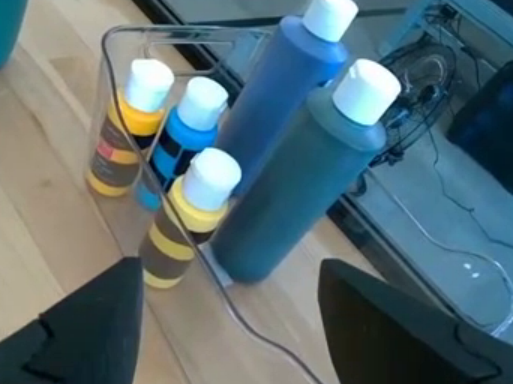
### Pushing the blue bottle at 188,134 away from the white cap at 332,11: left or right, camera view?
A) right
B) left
B

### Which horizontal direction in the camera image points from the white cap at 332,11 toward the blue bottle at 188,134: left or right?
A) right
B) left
B

